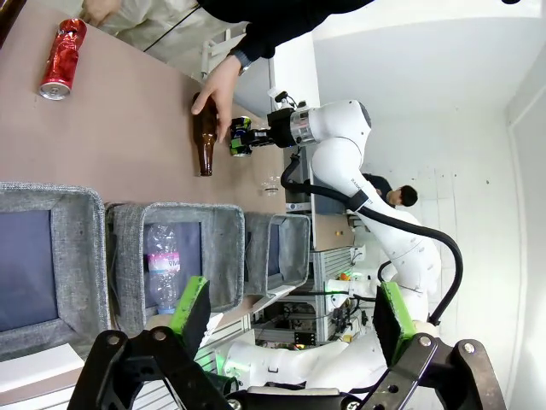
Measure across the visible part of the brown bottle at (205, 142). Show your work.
Physical size ≈ 16.1 cm
Edges: (205, 105), (205, 175)
Apparent size = 175 − 105 = 70 px
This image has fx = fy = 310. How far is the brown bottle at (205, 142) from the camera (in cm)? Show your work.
Distance = focal length × physical size ÷ apparent size = 310 × 16.1 ÷ 70 = 71.3 cm
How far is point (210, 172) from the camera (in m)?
0.689
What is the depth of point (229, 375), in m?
0.909
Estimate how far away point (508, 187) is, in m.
2.626
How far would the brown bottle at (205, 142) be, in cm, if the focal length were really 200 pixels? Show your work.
Distance = focal length × physical size ÷ apparent size = 200 × 16.1 ÷ 70 = 46.0 cm
